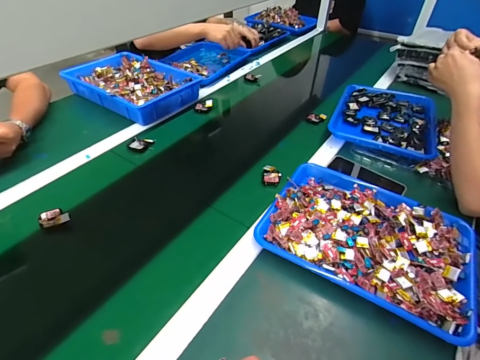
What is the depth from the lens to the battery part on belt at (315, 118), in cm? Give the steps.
Edge pixels: (305, 118), (326, 119)
Physical size across the view ≈ 6.0 cm
Apparent size = sqrt((326 - 305)^2 + (119 - 118)^2) = 21 px
Focal length ≈ 300 px
Depth = focal length * physical size / apparent size = 300 * 6.0 / 21 = 85.7 cm
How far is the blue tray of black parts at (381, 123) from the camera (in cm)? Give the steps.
Edge pixels: (328, 121), (437, 143)
Physical size across the view ≈ 31.1 cm
Apparent size = sqrt((437 - 328)^2 + (143 - 121)^2) = 111 px
Depth = focal length * physical size / apparent size = 300 * 31.1 / 111 = 84.1 cm
